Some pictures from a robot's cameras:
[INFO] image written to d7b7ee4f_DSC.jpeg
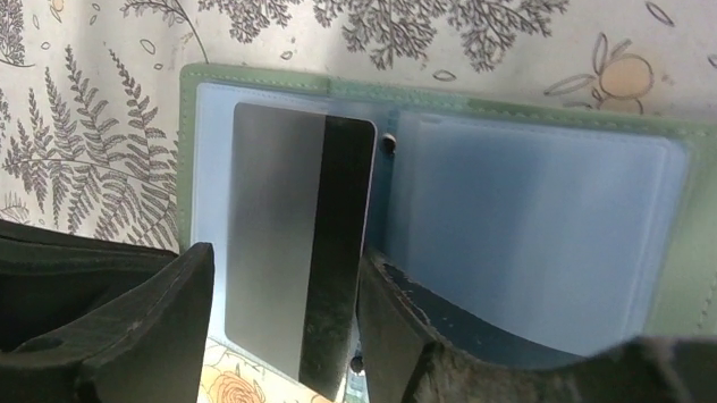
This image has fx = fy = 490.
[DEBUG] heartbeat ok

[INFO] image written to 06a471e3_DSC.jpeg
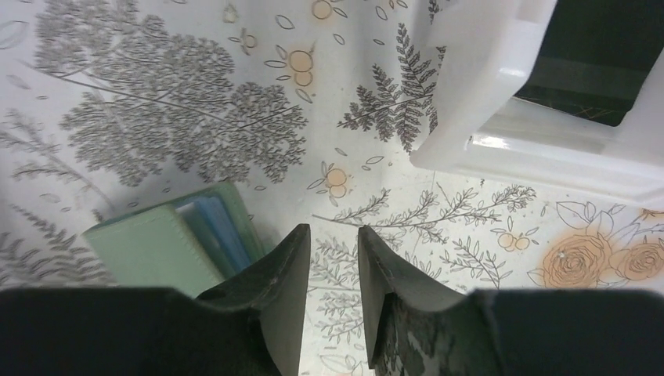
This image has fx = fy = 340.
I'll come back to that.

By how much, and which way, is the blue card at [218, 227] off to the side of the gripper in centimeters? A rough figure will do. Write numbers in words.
Left by six centimetres.

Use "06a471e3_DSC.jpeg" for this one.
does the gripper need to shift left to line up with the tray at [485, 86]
No.

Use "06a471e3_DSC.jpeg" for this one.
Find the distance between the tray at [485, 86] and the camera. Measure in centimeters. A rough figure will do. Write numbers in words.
Nine centimetres.

